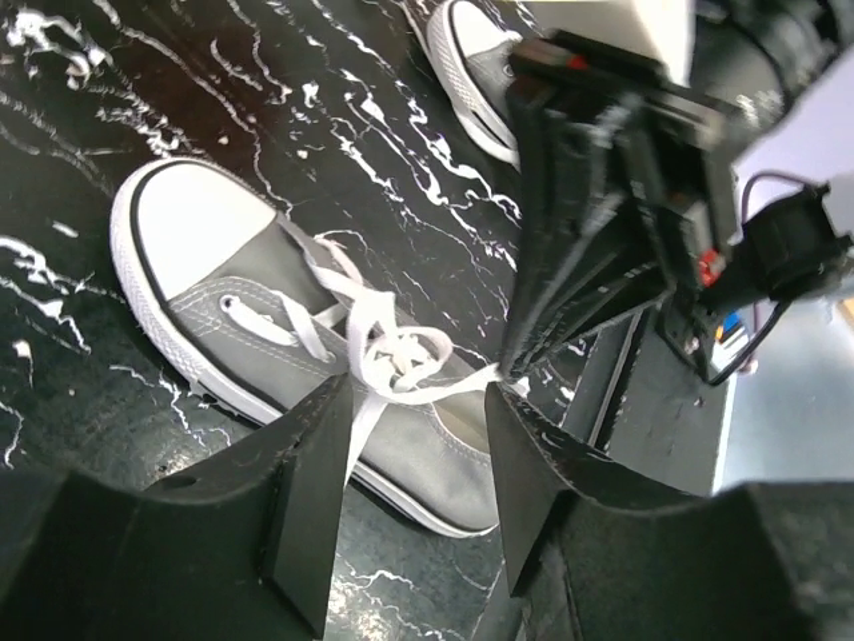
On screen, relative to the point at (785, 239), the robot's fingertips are lower.
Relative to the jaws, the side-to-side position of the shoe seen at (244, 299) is 8 centimetres left.
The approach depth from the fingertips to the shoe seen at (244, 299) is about 7 centimetres.
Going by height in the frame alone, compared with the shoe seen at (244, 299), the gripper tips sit lower.
